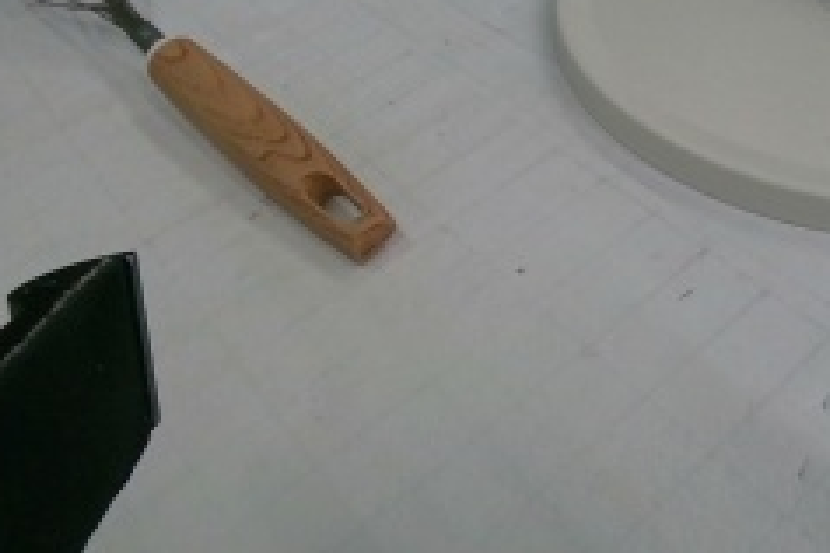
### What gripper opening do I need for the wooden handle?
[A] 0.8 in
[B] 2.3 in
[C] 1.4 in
A

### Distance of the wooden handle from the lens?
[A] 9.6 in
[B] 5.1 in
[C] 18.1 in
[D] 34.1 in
A

